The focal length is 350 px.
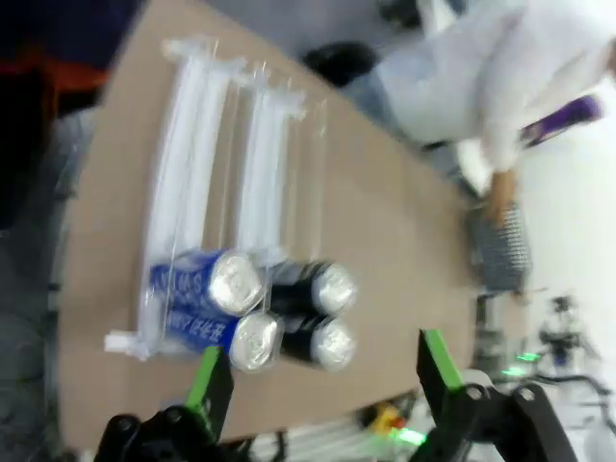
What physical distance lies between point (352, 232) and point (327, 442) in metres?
0.507

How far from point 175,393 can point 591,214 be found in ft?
15.142

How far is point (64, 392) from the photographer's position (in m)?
0.263

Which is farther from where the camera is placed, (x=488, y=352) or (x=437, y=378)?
(x=488, y=352)

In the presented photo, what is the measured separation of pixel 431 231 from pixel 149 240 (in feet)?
2.386

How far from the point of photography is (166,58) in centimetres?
36.5

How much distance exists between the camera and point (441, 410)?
0.103m

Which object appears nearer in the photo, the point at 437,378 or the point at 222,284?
the point at 437,378

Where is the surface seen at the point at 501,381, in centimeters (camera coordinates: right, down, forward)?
(147.8, 104.9, 234.7)

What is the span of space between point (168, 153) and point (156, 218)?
78mm

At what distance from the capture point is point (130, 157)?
334 mm

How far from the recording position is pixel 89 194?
300 millimetres

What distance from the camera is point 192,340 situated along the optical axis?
30.3 centimetres

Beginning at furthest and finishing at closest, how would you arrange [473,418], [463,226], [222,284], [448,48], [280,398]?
[463,226]
[448,48]
[280,398]
[222,284]
[473,418]

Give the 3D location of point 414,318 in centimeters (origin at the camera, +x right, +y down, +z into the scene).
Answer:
(23.1, 16.1, 77.8)

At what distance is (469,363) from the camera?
3.543ft

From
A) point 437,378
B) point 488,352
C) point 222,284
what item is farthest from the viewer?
point 488,352

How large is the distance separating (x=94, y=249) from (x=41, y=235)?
3.077 feet

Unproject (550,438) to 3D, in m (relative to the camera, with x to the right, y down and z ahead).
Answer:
(0.064, 0.051, 0.069)

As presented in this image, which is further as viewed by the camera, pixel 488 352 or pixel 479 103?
pixel 488 352

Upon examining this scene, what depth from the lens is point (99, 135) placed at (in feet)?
1.009

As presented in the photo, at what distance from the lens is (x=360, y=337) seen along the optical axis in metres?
0.619

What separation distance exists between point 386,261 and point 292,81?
39.3 centimetres
